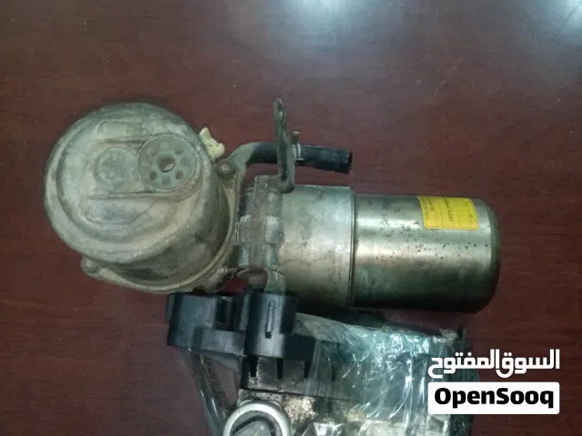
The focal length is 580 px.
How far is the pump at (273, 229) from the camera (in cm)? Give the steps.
Opposite edges: (46, 184), (495, 219)
Real size ≈ 26.1 cm
Size in pixels = √((495 − 46)² + (219 − 184)²) = 450 px
Distance = focal length × real size / size in pixels = 580 × 26.1 / 450 = 33.6 cm
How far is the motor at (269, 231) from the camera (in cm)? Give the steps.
Opposite edges: (42, 180), (496, 217)
Real size ≈ 26.3 cm
Size in pixels = √((496 − 42)² + (217 − 180)²) = 456 px
Distance = focal length × real size / size in pixels = 580 × 26.3 / 456 = 33.5 cm
